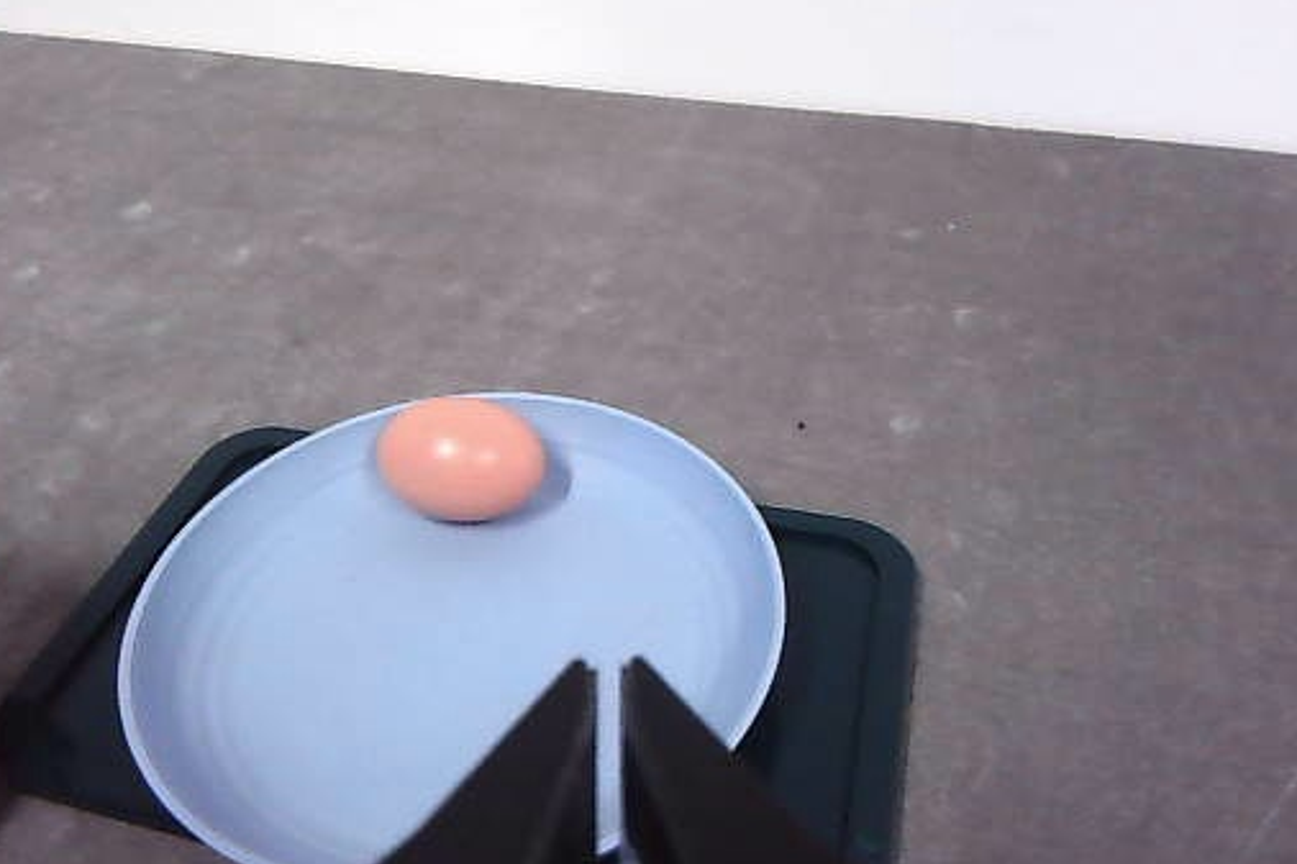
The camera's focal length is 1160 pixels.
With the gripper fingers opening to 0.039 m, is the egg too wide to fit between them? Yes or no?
yes
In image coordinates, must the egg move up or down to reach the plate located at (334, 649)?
down
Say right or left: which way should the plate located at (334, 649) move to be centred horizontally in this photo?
right
